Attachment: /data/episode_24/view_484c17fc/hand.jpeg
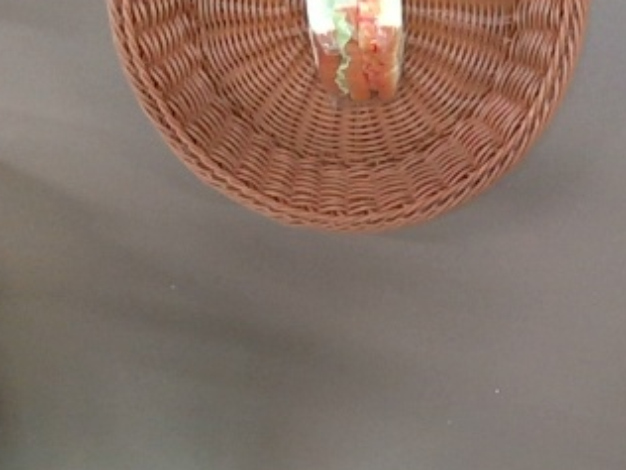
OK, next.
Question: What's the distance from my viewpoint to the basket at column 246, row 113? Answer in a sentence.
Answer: Seen from the camera, the basket at column 246, row 113 lies at a depth of 55.6 centimeters.

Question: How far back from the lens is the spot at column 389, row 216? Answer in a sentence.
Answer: The depth of the spot at column 389, row 216 is 51.8 centimeters.

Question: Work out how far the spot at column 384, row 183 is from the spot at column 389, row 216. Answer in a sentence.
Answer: The actual distance between the spot at column 384, row 183 and the spot at column 389, row 216 is close to 3.0 centimeters.

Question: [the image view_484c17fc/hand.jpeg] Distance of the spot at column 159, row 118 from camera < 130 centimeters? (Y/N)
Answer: Y

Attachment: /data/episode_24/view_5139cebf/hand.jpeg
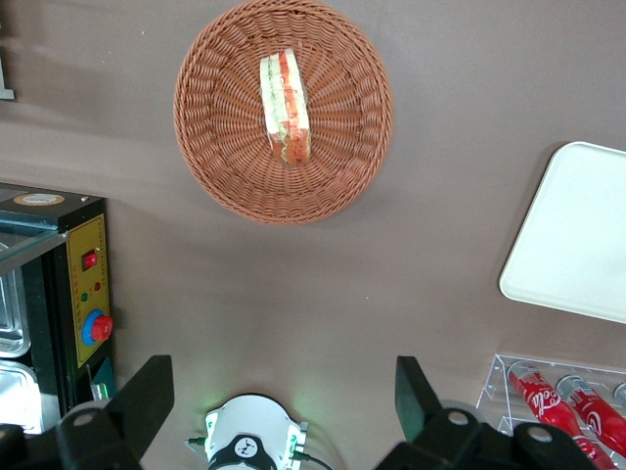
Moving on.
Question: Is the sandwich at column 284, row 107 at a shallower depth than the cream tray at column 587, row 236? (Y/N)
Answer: Y

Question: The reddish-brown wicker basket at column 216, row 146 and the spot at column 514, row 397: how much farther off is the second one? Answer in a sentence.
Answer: The front-to-back separation from the reddish-brown wicker basket at column 216, row 146 back to the spot at column 514, row 397 is 13.8 centimeters.

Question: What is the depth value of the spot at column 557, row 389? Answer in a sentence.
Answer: Seen from the camera, the spot at column 557, row 389 lies at a depth of 69.8 centimeters.

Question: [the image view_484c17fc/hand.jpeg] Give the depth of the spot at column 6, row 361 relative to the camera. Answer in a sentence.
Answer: Along the camera's viewing axis, the spot at column 6, row 361 is 67.2 centimeters out.

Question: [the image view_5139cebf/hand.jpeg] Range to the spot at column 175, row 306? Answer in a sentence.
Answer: The spot at column 175, row 306 appears at a camera distance of 67.3 centimeters.

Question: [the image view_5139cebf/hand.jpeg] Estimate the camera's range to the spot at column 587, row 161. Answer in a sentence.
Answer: The z-distance from the camera to the spot at column 587, row 161 is 56.0 centimeters.

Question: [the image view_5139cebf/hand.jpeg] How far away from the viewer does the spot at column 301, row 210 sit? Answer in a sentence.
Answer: The depth at the spot at column 301, row 210 is 55.8 centimeters.

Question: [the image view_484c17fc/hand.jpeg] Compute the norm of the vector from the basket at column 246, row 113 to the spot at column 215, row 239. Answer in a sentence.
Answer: From the basket at column 246, row 113 to the spot at column 215, row 239 it is 10.4 centimeters.

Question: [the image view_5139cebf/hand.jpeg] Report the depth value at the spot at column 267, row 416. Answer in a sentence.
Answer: Looking through the camera, the spot at column 267, row 416 is about 69.4 centimeters away.

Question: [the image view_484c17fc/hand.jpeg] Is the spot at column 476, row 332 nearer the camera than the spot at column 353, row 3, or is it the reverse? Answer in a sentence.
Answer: For the spot at column 476, row 332 versus the spot at column 353, row 3, closer to the camera is the spot at column 353, row 3.

